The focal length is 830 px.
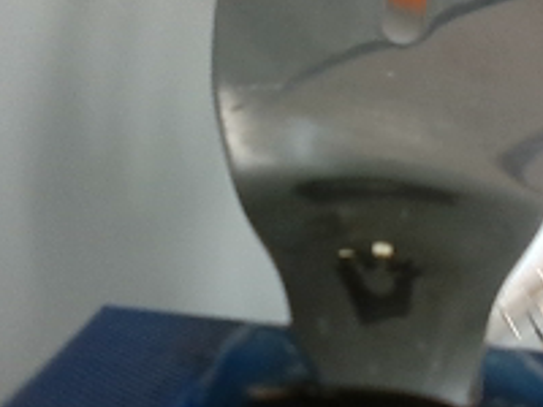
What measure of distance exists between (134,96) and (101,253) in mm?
34

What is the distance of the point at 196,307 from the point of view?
0.534 feet

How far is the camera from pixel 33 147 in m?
0.166

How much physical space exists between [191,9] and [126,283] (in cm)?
6.1

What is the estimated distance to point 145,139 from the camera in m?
0.170

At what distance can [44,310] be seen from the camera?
158 mm

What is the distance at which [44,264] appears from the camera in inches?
6.32

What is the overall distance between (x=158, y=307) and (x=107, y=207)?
0.073 ft

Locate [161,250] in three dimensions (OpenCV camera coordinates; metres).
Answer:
(-0.022, 0.009, 0.165)

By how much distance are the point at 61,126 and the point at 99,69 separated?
0.048 feet

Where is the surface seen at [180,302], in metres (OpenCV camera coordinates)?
(-0.018, 0.019, 0.163)

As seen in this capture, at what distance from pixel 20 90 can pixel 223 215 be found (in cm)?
4.8

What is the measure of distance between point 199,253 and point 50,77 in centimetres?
4.7

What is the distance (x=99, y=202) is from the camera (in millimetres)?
165

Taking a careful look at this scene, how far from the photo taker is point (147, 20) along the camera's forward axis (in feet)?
0.582

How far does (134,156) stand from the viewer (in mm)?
169

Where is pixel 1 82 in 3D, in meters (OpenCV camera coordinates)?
(-0.054, -0.024, 0.169)

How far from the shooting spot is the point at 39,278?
0.524 ft
